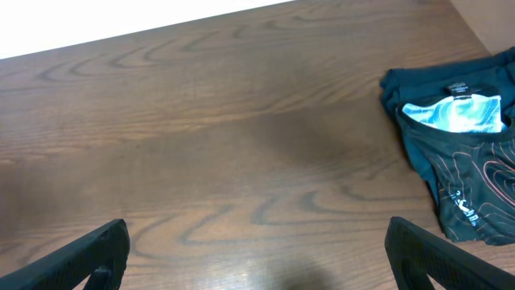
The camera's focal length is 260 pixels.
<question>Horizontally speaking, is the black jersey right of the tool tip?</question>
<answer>yep</answer>
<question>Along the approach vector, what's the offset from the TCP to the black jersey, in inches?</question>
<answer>11.1</answer>
